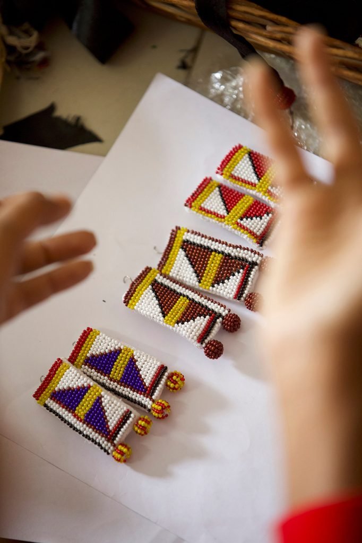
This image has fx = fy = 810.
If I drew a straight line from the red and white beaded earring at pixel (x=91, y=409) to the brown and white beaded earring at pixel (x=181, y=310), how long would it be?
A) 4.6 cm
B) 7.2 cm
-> B
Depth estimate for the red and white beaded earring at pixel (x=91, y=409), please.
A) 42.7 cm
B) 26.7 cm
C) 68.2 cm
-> A
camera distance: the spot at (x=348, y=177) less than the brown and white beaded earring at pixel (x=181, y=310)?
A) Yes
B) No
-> A
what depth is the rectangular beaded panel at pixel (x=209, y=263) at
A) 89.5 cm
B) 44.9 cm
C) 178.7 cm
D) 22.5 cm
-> B
